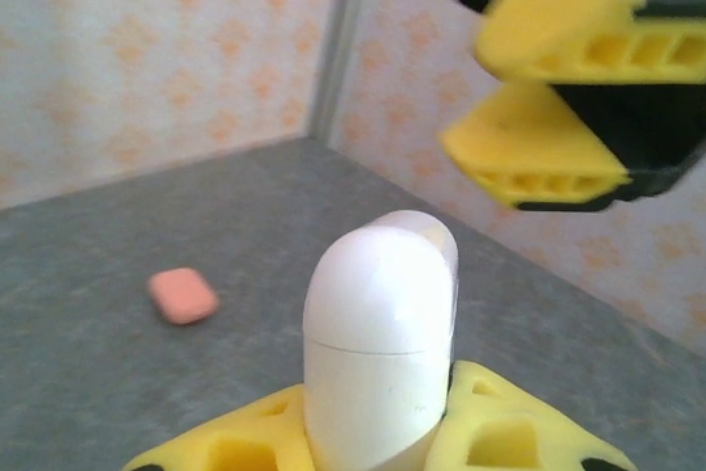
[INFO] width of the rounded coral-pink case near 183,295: 4.7 centimetres.
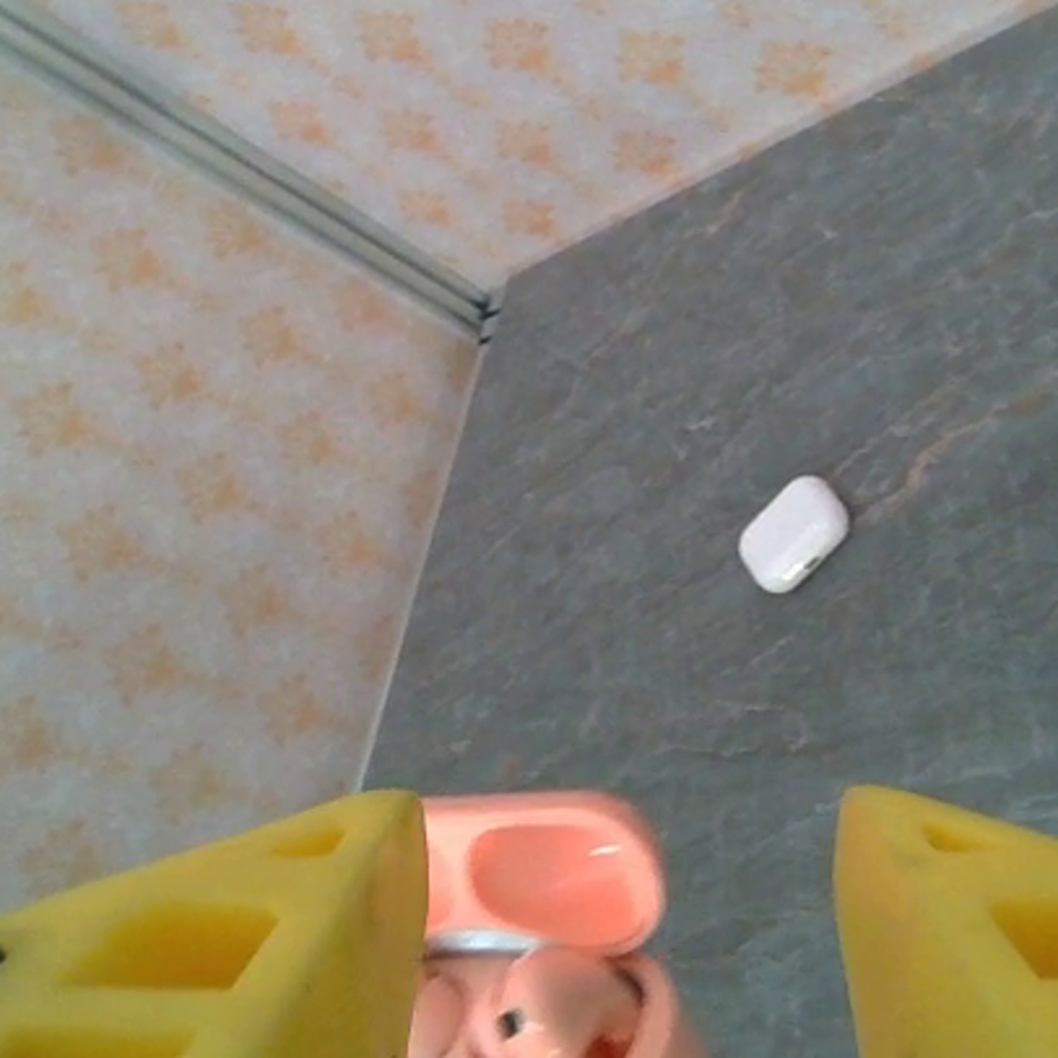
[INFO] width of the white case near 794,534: 4.1 centimetres.
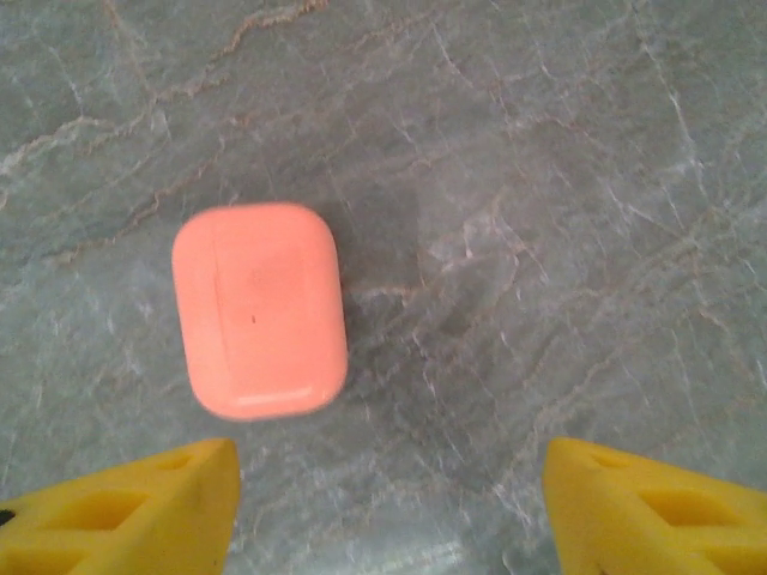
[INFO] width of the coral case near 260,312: 4.4 centimetres.
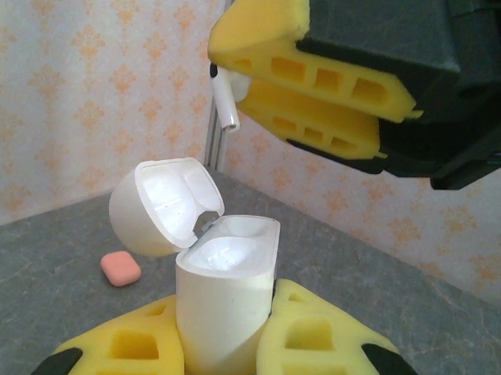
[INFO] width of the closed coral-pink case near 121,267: 4.5 centimetres.
